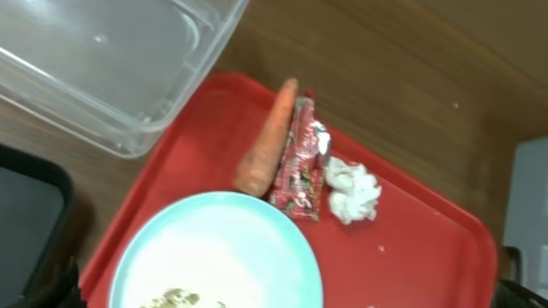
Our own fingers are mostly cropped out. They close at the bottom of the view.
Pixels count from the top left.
tool tip to the carrot	30 cm
forward reach from the gripper tips to the plate at (222, 243)	24 cm
the plate at (222, 243) sideways correction	left by 6 cm
